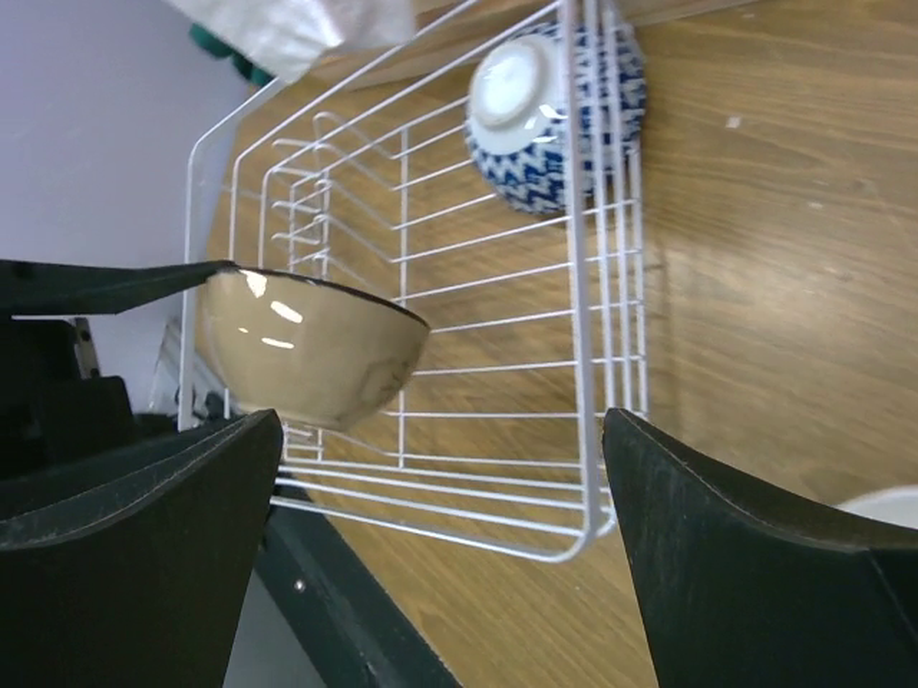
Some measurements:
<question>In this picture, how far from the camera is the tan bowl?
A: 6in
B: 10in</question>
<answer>B</answer>
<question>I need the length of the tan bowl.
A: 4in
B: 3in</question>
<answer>A</answer>
